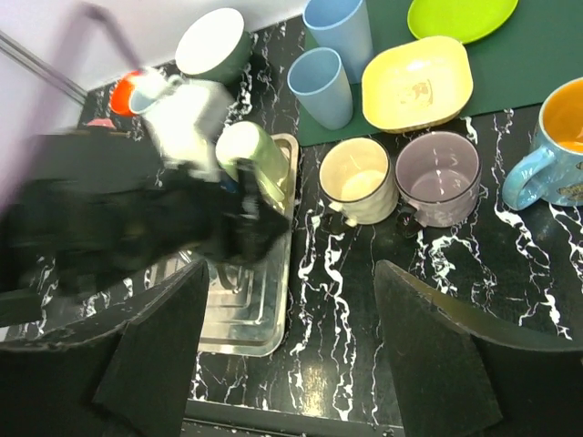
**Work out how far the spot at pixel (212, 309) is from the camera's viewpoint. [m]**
0.540 m.

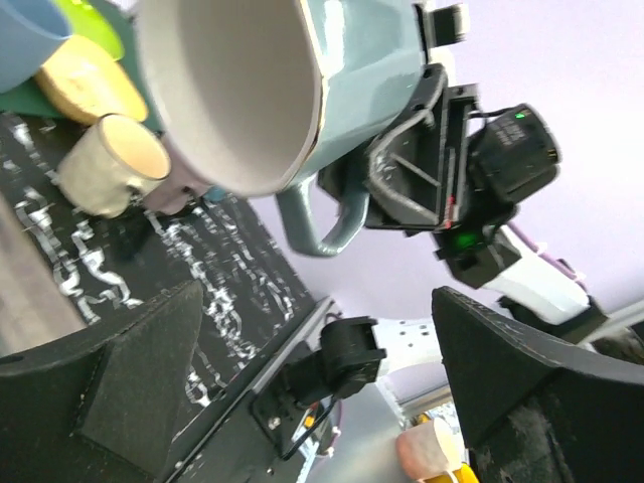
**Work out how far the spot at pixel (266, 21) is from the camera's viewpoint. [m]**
0.144 m.

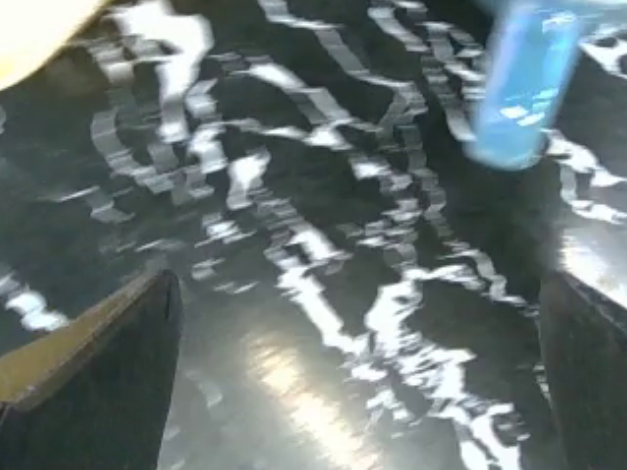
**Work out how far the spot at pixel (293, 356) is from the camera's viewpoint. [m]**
0.315 m.

